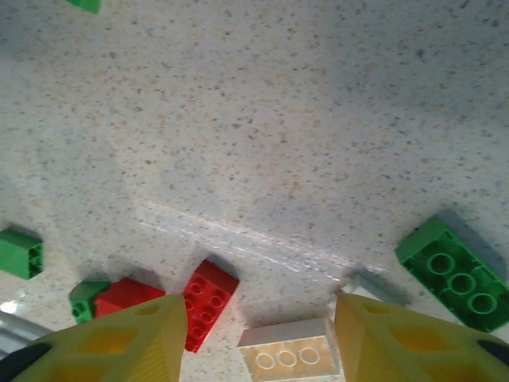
Q: Straight-line distance, gripper fingertips to the green lego at pixel column 20, row 248 (cm)?
A: about 25.5 cm
Q: Would you need to slide right to line up with the red lego at pixel column 211, row 286?
A: no
Q: How much farther forward along the gripper's pointing direction is the red lego at pixel column 211, row 286 than the fingertips (cm)?
A: about 9.6 cm
